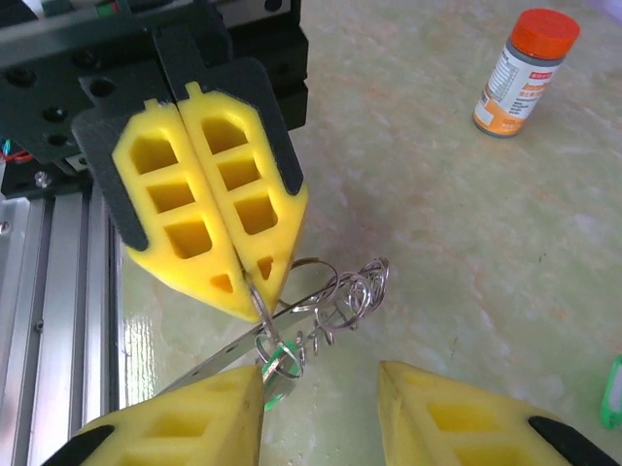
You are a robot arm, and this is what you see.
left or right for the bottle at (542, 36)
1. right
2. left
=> 1
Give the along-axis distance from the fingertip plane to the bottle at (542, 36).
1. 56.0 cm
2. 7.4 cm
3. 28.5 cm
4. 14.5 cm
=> 3
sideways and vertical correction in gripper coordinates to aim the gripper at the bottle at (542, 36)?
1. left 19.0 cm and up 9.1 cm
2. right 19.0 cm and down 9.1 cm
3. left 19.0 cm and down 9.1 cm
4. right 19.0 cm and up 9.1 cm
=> 4
